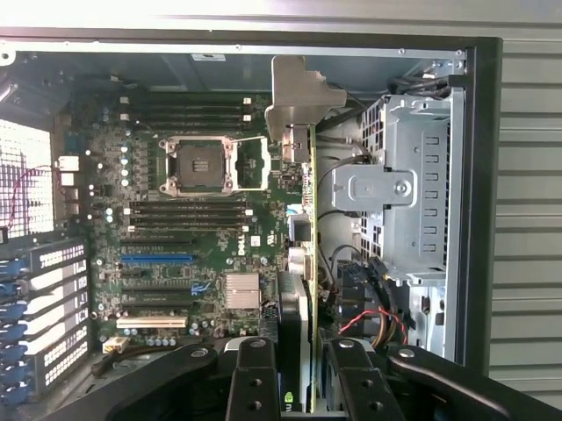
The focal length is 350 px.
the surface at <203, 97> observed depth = 42.5 cm.
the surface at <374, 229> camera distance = 39.5 cm.
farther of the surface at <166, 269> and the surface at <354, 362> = The surface at <166, 269>.
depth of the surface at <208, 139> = 42.9 cm.
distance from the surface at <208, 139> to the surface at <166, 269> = 17.2 cm.
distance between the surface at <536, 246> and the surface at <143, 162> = 52.3 cm.
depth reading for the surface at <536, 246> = 45.7 cm.
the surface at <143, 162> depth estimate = 42.6 cm.
